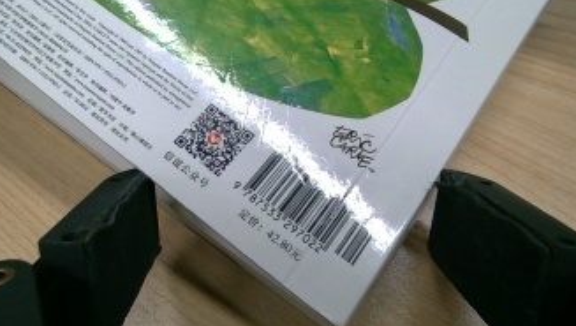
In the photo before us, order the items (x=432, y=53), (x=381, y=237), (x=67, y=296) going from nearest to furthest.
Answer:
(x=67, y=296) → (x=381, y=237) → (x=432, y=53)

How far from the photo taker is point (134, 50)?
109mm

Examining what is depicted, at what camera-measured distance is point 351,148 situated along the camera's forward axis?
10.0cm

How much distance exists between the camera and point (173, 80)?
10.6 centimetres

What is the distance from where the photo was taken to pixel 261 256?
89 mm

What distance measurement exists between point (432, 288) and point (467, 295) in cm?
2.2

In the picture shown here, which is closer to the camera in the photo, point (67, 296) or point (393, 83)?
point (67, 296)

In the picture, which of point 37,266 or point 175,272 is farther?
point 175,272

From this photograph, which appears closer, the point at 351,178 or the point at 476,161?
the point at 351,178

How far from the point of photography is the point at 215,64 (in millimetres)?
108

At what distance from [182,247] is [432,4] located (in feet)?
0.350

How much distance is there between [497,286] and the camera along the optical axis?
0.071 m

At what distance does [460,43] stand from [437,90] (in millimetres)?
19

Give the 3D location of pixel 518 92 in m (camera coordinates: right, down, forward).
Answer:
(0.075, -0.023, 0.131)

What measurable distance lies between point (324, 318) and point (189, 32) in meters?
0.086

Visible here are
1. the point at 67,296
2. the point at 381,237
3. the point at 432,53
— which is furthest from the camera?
the point at 432,53

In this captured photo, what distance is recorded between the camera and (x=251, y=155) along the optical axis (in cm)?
9.9

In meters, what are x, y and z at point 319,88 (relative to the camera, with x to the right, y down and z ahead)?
(0.008, -0.020, 0.106)

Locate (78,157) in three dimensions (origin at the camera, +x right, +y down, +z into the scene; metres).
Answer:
(-0.072, -0.002, 0.126)

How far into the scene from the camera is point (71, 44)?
0.356 feet

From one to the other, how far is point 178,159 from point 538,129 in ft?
0.357

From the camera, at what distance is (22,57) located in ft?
0.349

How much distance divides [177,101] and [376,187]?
2.27 inches
